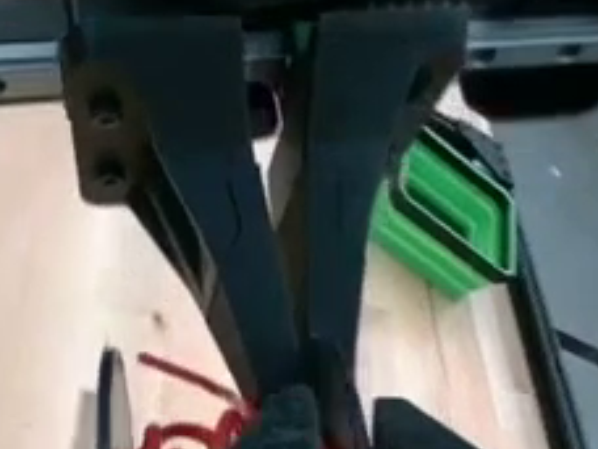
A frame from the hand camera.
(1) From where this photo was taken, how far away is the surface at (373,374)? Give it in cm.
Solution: The depth is 54.7cm.
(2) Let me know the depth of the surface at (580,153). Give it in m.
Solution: 3.320m or so.
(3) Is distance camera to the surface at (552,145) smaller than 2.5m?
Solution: No
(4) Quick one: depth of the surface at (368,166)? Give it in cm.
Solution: It's about 15.2cm away.
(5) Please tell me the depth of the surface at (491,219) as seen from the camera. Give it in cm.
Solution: 70.0cm.
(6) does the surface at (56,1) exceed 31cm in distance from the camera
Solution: No
